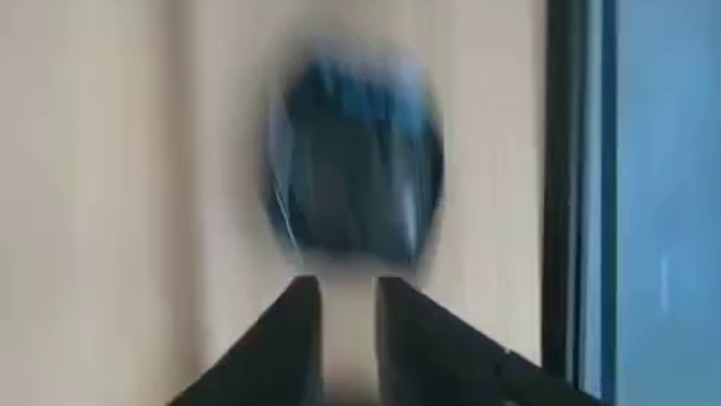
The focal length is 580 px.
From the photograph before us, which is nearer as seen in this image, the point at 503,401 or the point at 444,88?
the point at 503,401

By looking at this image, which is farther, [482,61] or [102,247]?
[482,61]

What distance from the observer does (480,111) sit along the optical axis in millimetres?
345

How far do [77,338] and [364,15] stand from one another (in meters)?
0.210

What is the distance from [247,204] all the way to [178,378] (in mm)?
96

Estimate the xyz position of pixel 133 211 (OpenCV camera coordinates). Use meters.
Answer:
(-0.108, 0.004, 0.264)

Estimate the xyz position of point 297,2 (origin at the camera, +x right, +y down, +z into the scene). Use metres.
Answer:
(-0.030, -0.093, 0.270)

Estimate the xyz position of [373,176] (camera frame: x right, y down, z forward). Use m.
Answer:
(0.005, -0.012, 0.264)

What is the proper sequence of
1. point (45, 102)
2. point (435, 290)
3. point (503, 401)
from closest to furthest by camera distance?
point (503, 401) < point (45, 102) < point (435, 290)

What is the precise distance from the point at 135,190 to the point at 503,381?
23.3cm

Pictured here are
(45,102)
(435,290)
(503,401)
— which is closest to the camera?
(503,401)

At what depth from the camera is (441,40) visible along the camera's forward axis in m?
0.332

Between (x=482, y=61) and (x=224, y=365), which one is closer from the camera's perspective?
(x=224, y=365)

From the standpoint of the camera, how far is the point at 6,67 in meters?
0.231

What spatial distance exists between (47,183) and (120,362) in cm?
9.1

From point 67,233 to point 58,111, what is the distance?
55mm

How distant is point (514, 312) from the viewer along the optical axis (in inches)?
13.67

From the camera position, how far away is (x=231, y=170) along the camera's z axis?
0.275m

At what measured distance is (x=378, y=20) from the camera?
30.4 cm

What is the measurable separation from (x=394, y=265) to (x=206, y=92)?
0.125m

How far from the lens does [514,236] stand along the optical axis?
35.3 centimetres

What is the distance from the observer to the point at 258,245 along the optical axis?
268mm

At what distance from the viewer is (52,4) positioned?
0.789ft
